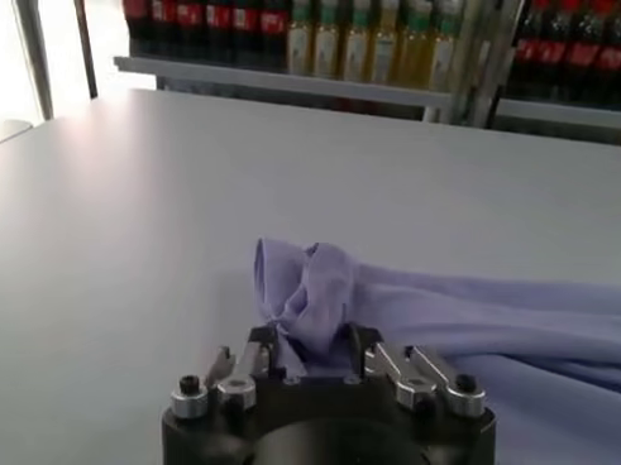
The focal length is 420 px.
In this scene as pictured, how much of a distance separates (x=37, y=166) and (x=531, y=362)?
0.438 m

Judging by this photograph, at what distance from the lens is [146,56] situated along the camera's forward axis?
110.0cm

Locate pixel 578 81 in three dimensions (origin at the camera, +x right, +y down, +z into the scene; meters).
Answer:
(0.672, -0.379, 1.085)

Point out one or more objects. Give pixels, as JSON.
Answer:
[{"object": "cloth", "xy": [307, 293]}]

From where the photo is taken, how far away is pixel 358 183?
429mm

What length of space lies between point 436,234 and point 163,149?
295 mm

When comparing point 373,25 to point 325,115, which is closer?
point 325,115

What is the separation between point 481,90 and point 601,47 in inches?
13.34

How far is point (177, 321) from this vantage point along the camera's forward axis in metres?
0.245

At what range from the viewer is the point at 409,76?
1099 mm

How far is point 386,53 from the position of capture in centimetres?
106.5

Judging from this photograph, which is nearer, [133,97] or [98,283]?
[98,283]

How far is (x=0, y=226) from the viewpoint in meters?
0.301

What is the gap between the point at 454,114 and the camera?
1.093 m

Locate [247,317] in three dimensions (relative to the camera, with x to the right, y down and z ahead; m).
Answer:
(-0.040, 0.053, 0.259)

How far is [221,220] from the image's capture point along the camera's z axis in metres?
0.345

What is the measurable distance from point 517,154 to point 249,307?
17.19 inches

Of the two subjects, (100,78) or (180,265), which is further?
(100,78)
